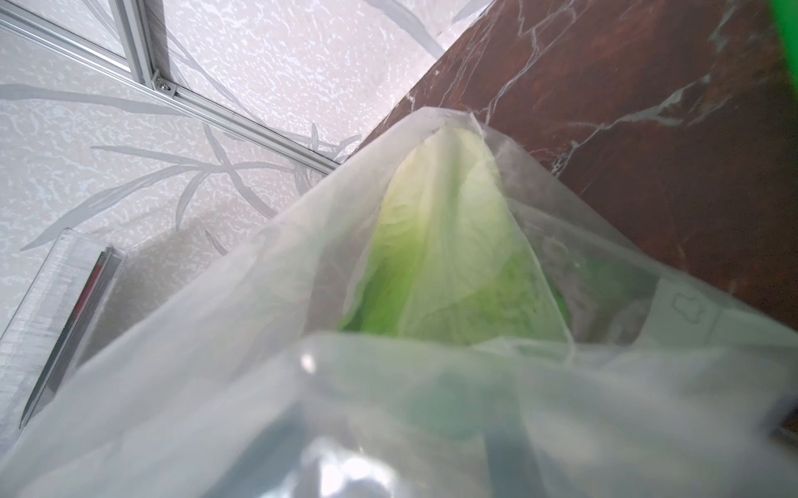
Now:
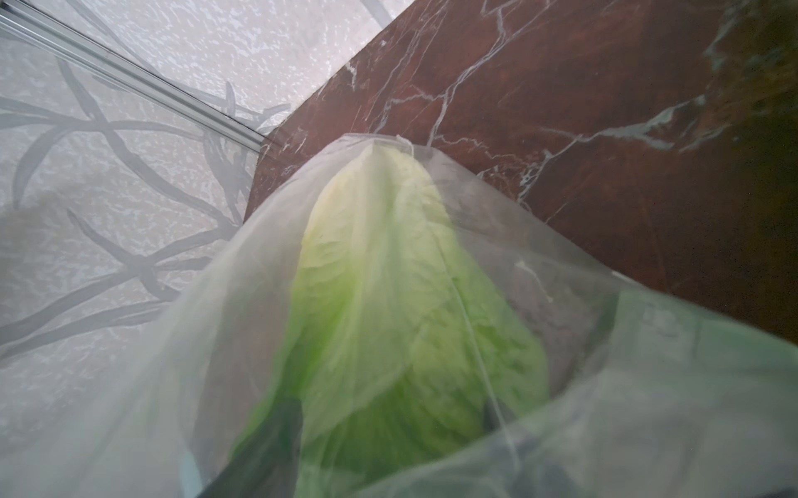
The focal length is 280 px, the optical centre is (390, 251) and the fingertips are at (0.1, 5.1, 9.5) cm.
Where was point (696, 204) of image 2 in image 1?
[702, 168]
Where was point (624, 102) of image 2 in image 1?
[640, 91]
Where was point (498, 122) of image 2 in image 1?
[533, 123]
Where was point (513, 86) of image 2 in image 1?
[545, 92]
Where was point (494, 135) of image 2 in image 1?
[529, 134]
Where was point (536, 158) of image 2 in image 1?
[565, 149]
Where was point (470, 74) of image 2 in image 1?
[509, 87]
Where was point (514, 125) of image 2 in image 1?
[546, 124]
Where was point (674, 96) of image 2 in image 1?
[683, 79]
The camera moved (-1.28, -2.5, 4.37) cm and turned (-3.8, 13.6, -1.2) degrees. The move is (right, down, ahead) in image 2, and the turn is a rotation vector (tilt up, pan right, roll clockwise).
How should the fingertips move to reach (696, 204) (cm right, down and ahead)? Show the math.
Match in image 1: (702, 168)
Lens distortion: small
Without the rotation = (702, 168) rotated by (3.8, -13.6, 1.2) degrees = (588, 170)
Disparity in x = 588 - 696 = -108 px
Pixels from centre = 588 - 390 = 198 px
Depth = (focal length · move right - pixels from centre · move ahead) / disparity = (280 · (-1.28) - 198 · 4.37) / (-108) = (-358.4 - 865.26) / (-108) = -1223.66 / (-108) = 11.3 cm
Right of the camera = (x - centre x) · depth / focal length = (696 - 390) · 11.3 / 280 = 12.3 cm
Down from the camera = (y - centre y) · depth / focal length = (204 - 251) · 11.3 / 280 = -1.9 cm
Offset = (right, down, depth) - fingertips = (12.3, -1.9, 11.3) - (0.1, 5.1, 9.5) = (12.2, -7.0, 1.8) cm
Would the fingertips close on that exact spot? no
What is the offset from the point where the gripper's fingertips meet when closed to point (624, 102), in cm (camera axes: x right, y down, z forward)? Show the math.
Match in image 1: (640, 91)
Lens distortion: small
Without the rotation = (640, 91) rotated by (3.8, -13.6, 1.2) degrees = (549, 98)
Disparity in x = 549 - 624 = -75 px
Pixels from centre = 549 - 390 = 159 px
Depth = (focal length · move right - pixels from centre · move ahead) / disparity = (280 · (-1.28) - 159 · 4.37) / (-75) = (-358.4 - 694.83) / (-75) = -1053.23 / (-75) = 14.0 cm
Right of the camera ≈ 11.8 cm
Down from the camera ≈ -7.0 cm
Offset = (right, down, depth) - fingertips = (11.8, -7.0, 14.0) - (0.1, 5.1, 9.5) = (11.7, -12.1, 4.5) cm
Would the fingertips close on that exact spot? no
